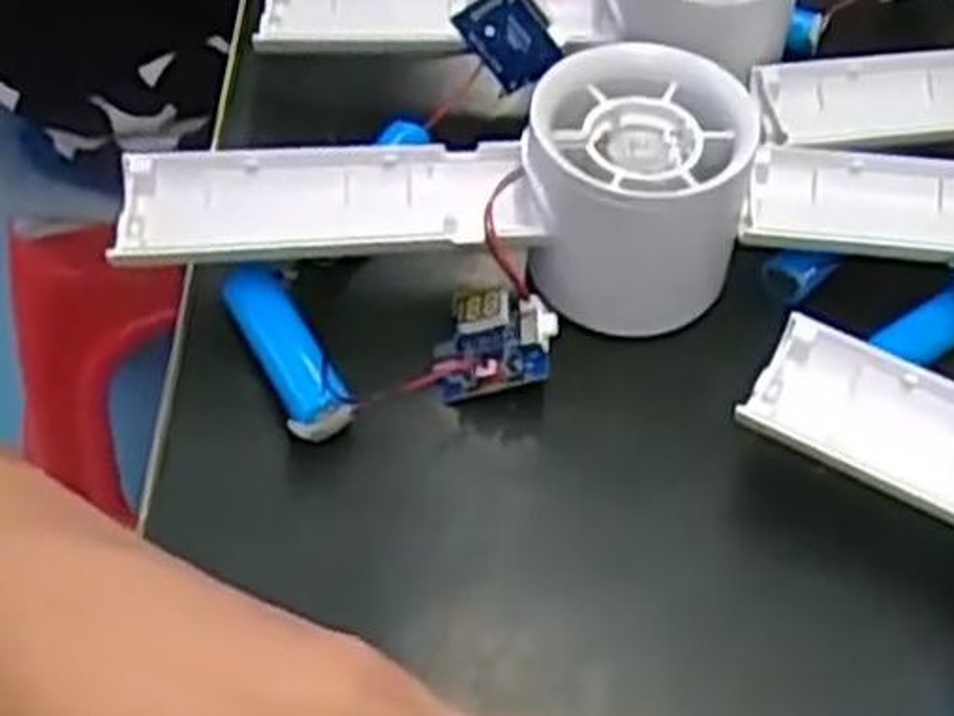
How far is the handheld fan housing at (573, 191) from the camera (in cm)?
34.6
